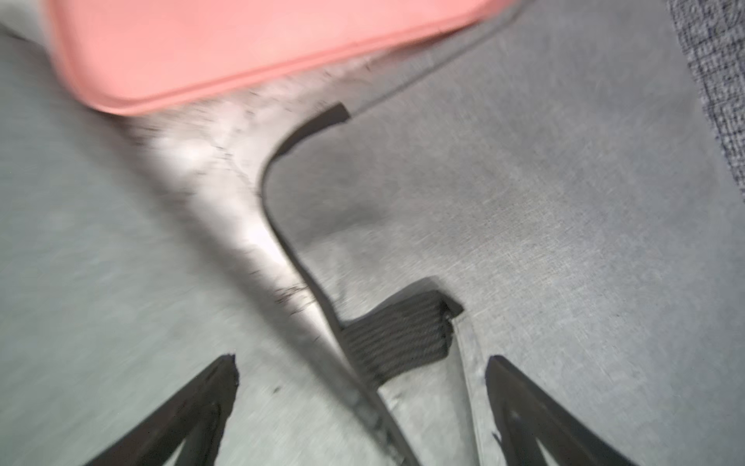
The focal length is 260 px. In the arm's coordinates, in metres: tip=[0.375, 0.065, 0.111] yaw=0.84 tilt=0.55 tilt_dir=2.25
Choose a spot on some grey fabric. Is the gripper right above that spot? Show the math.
Grey fabric: pixel (531, 177)
Going straight down, the gripper lands at: (357, 325)
Error right in the image ≈ 0.108 m
Error up in the image ≈ 0.088 m
Image right, in the arm's axes = (cos(yaw), sin(yaw)) = (cos(0.84), sin(0.84)) = (0.667, 0.745)
Image up, in the arm's axes = (-sin(yaw), cos(yaw)) = (-0.745, 0.667)
Move = error right × image right + error up × image up = 0.108 × (0.667, 0.745) + 0.088 × (-0.745, 0.667) = (0.006, 0.139) m
New position = tip + move = (0.375, 0.065) + (0.006, 0.139) = (0.381, 0.204) m
Distance to move = √(0.006² + 0.139²) = 0.139 m
Lined up (within 0.02 m)? 0.139 ≥ 0.02, so no
